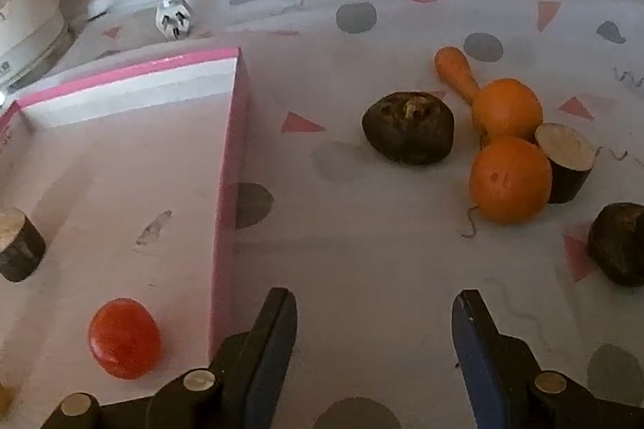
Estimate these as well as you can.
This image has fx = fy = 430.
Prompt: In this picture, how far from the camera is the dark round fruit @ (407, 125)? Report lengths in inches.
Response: The dark round fruit @ (407, 125) sits about 8.4 inches away.

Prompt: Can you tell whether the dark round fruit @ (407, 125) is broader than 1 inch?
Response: Yes.

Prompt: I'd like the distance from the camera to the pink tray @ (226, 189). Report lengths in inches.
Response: About 6.7 inches from the camera.

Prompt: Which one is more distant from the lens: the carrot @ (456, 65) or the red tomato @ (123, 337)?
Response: It would be the carrot.

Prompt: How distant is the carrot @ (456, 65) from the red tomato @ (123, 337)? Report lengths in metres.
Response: Looks like 0.242 metres.

